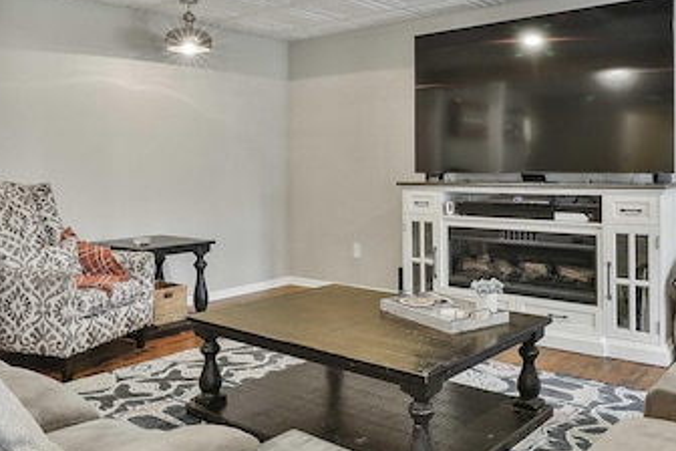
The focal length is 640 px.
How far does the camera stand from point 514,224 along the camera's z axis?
440 cm

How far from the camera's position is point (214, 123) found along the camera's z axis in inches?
226

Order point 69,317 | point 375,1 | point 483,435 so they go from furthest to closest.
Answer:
point 375,1 > point 69,317 > point 483,435

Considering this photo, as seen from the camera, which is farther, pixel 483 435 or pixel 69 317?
pixel 69 317

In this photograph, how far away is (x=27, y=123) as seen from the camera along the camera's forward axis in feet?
15.2

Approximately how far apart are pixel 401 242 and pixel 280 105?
1.88 meters

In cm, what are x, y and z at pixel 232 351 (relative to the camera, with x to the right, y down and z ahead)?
(-64, 76, 412)

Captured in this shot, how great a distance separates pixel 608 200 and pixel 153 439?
3.33 meters

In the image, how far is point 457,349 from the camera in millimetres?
2504

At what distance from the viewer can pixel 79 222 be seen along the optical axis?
4.93 m

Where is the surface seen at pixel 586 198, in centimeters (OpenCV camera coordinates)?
(164, -18, 413)

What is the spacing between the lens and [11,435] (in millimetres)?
1311

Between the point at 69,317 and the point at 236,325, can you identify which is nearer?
the point at 236,325

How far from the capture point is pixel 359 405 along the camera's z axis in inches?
117

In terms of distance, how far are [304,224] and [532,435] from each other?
3.84 m

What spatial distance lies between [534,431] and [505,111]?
254 cm

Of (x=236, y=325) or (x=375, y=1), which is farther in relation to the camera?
(x=375, y=1)

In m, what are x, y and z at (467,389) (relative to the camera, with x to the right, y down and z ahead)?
(0.65, 0.80, 3.24)

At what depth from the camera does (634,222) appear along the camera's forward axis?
3.86 meters

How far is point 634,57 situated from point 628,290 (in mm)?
1515

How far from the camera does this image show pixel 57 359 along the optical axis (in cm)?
380

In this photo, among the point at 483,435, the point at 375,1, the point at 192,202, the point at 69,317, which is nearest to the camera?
the point at 483,435

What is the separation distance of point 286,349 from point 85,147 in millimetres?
3050
